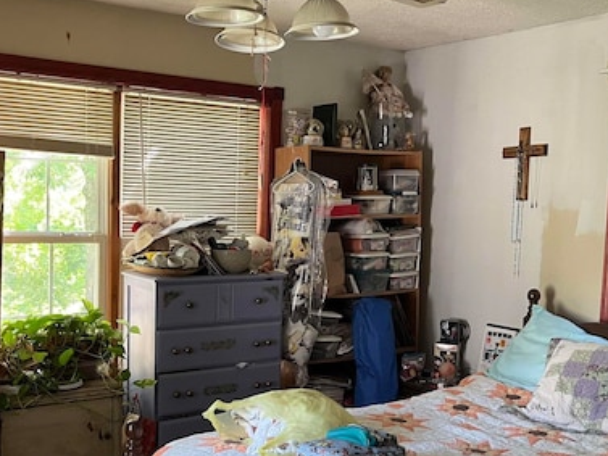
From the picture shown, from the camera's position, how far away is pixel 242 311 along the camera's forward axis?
373 cm

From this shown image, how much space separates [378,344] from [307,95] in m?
1.46

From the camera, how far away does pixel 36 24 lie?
3.56 meters

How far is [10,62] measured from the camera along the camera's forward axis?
3.49 m

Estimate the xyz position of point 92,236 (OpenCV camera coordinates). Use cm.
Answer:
(-103, 4, 381)

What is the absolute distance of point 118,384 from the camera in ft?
11.3

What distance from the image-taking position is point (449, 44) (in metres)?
4.61

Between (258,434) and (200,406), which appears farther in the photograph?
(200,406)

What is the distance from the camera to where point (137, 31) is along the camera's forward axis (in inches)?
152

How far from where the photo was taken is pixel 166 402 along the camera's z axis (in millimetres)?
3479

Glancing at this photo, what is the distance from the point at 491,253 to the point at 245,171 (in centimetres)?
142

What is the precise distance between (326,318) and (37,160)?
1.69 m

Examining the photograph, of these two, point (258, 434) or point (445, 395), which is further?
point (445, 395)

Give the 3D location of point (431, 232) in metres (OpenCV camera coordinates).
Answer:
(0.75, 0.03, 4.72)

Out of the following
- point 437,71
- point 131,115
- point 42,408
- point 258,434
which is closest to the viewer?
point 258,434

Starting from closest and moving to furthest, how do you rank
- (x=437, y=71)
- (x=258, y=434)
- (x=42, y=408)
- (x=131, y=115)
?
(x=258, y=434) < (x=42, y=408) < (x=131, y=115) < (x=437, y=71)

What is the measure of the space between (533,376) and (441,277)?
3.88 ft

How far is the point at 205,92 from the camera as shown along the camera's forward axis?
13.5 feet

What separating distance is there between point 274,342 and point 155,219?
83cm

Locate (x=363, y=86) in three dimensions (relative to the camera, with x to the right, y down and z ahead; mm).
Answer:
(345, -825, 4671)

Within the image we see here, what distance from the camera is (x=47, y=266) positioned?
3.69 metres

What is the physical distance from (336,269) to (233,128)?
3.12 feet
